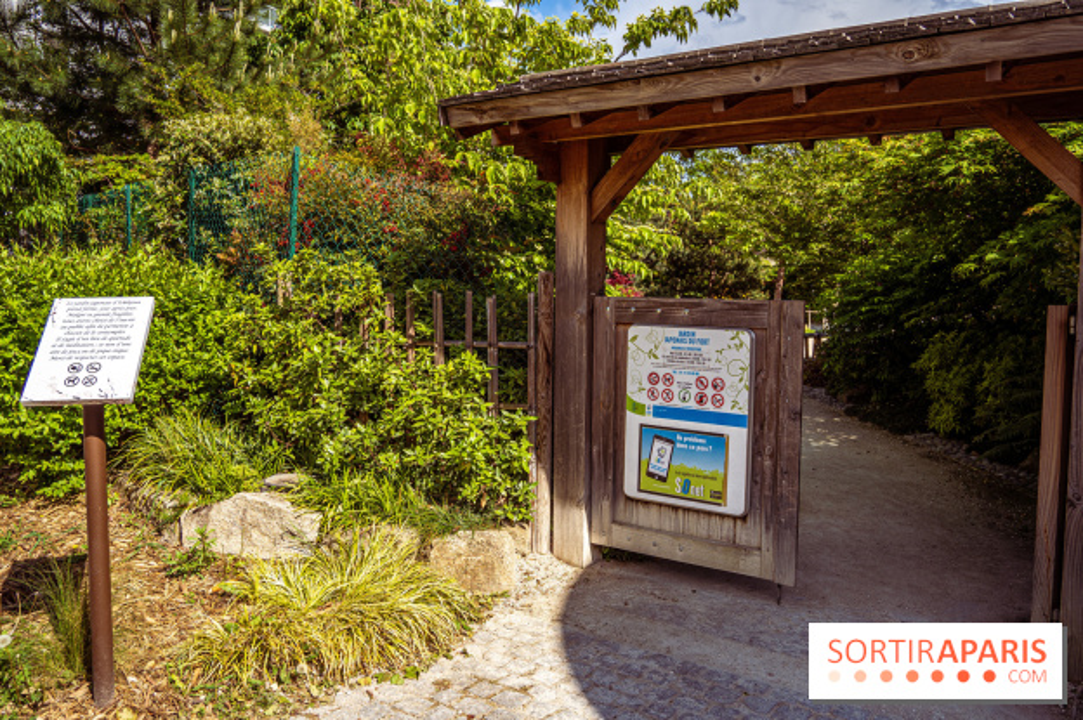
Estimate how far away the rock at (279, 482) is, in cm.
497.9
